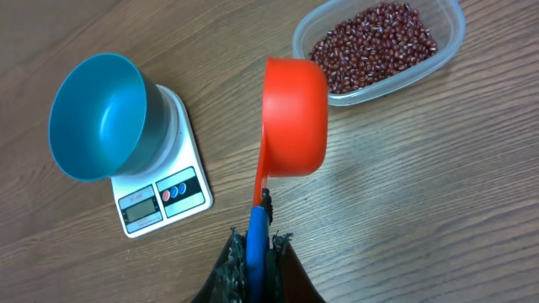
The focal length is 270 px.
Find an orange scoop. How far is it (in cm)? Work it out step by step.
Location: (295, 93)
Opposite edges: (262, 131), (326, 137)
Size in the image = sqrt((326 - 262)^2 + (137 - 131)^2) = 64 px
True size: about 2.7 cm
Depth = focal length * true size / size in the image = 270 * 2.7 / 64 = 11.4 cm
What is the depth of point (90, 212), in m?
0.458
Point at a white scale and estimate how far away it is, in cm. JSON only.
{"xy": [163, 194], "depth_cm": 39.3}
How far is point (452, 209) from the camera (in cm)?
29.4
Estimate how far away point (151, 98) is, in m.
0.333
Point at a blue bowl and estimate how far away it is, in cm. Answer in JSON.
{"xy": [107, 123], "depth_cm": 41.8}
